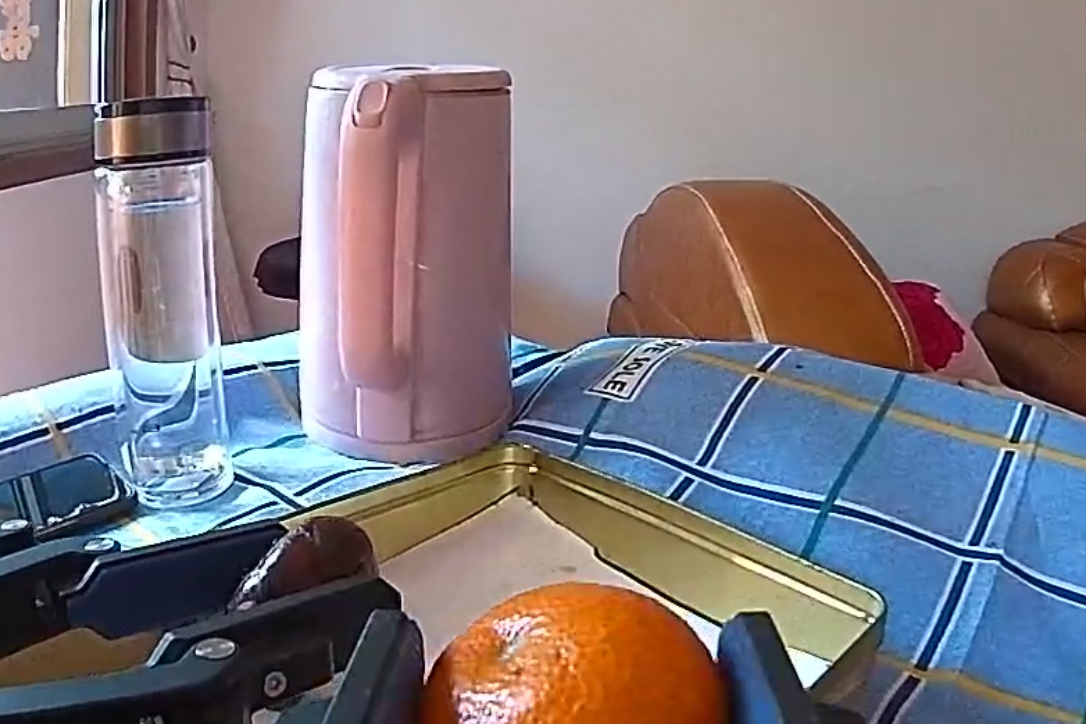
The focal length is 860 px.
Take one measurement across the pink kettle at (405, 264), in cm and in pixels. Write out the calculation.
True size ~ 12.6 cm
Edges: (300, 264), (510, 264)
Size in the image = 510 - 300 = 210 px
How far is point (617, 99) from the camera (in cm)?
240.3
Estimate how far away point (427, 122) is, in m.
0.43
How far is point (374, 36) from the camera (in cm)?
233.6
